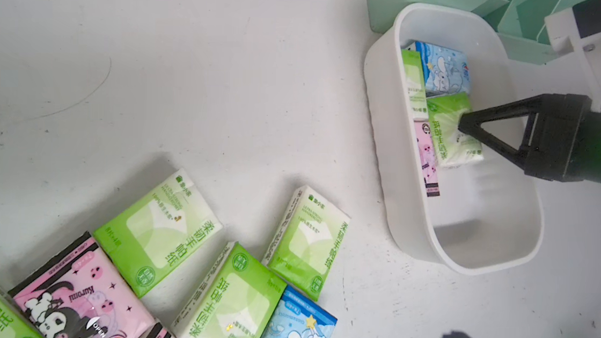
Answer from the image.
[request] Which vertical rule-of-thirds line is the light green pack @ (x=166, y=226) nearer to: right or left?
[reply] Left.
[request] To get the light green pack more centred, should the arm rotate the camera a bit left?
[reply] Yes.
